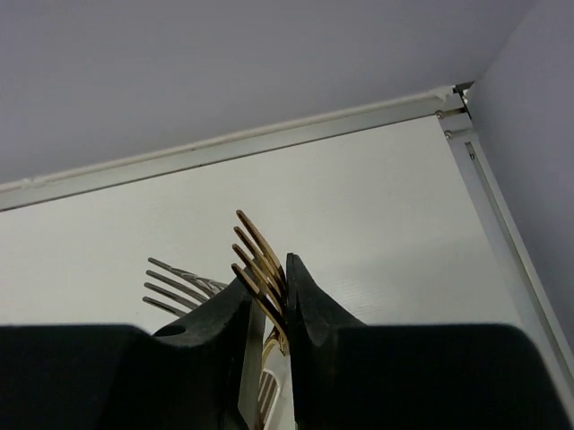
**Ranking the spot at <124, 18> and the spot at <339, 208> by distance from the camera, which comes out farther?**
The spot at <339, 208>

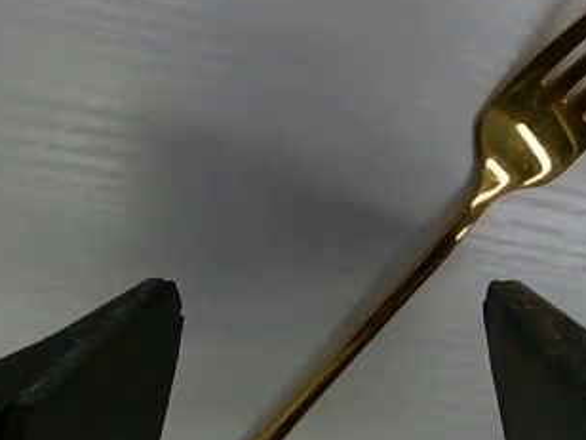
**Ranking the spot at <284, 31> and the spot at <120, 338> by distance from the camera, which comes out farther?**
The spot at <284, 31>

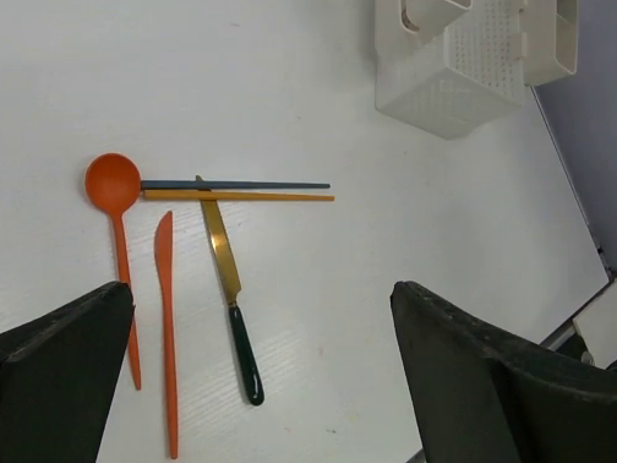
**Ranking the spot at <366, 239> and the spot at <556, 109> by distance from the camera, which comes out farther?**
The spot at <556, 109>

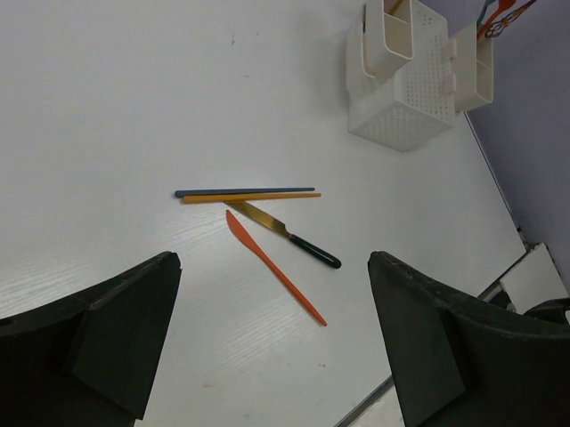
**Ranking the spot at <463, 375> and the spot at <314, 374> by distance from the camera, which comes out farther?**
The spot at <314, 374>

